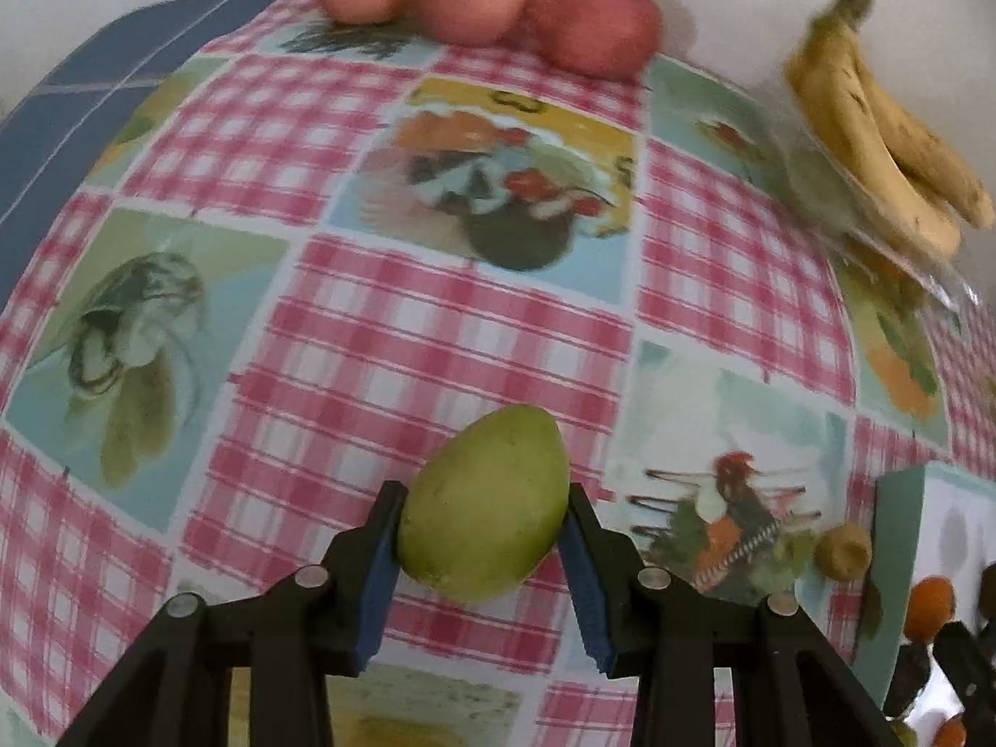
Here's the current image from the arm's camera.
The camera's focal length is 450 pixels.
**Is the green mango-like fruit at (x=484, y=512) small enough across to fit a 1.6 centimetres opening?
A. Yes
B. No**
B

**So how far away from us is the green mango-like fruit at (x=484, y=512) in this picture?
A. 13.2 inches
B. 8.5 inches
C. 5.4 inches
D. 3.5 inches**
D

